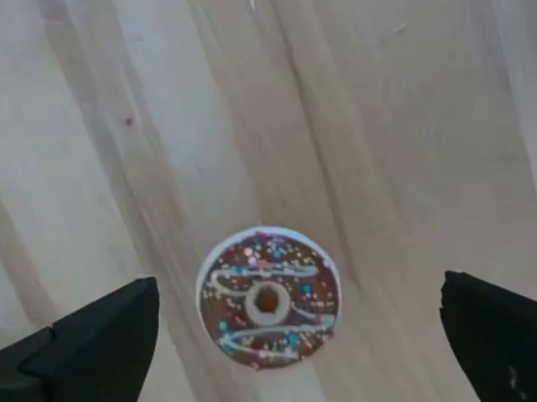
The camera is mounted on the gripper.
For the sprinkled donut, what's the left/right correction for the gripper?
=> Left: 0.007 metres.
